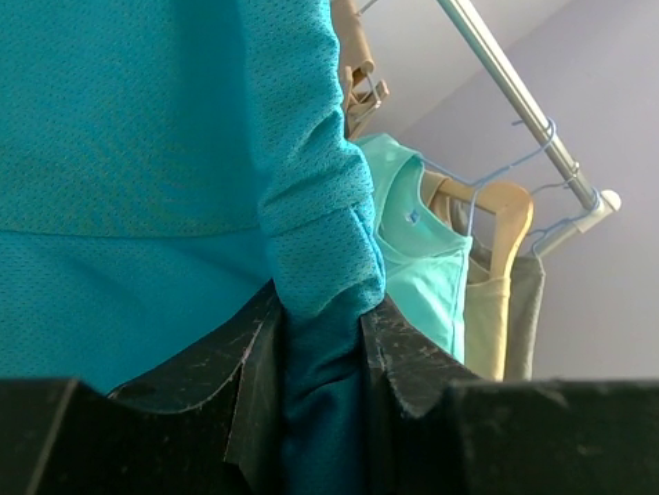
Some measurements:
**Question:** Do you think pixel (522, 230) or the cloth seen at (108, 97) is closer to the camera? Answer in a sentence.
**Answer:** Weighing pixel (522, 230) against the cloth seen at (108, 97) for camera distance, the nearer is the cloth seen at (108, 97).

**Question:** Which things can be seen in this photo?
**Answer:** There are several garments, some hangers, a metal rail, a plain wall and two dark gripper fingers.

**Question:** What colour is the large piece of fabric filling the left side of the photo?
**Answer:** Teal blue

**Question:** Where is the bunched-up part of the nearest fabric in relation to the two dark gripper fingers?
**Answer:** Between them

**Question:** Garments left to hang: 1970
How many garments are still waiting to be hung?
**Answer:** There are 1970 garments still waiting to be hung.

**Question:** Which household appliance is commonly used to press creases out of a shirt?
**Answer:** An iron

